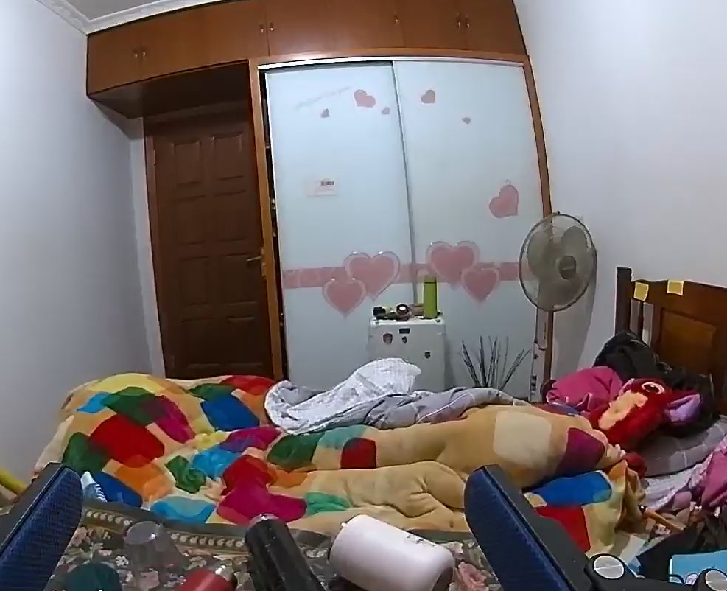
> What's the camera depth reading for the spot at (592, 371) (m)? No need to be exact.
1.5 m
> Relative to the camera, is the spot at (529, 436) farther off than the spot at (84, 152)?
No
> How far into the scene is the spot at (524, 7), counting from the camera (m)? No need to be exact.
2.1 m
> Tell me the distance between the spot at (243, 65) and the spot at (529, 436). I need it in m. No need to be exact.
2.3 m
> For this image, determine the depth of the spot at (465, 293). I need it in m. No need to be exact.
2.4 m
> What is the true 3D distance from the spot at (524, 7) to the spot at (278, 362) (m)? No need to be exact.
2.5 m
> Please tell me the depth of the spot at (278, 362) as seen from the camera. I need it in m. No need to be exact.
2.4 m
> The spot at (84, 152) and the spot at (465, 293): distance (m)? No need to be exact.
2.2 m
